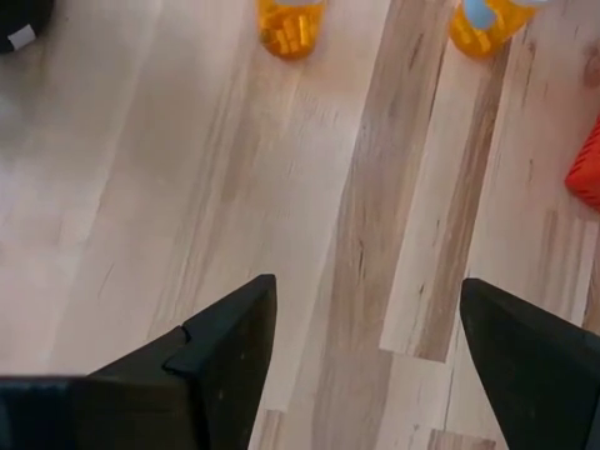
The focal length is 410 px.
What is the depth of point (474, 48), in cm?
26.3
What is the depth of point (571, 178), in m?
0.262
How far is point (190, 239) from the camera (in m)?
0.234
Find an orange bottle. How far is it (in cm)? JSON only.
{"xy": [291, 35], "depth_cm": 24.4}
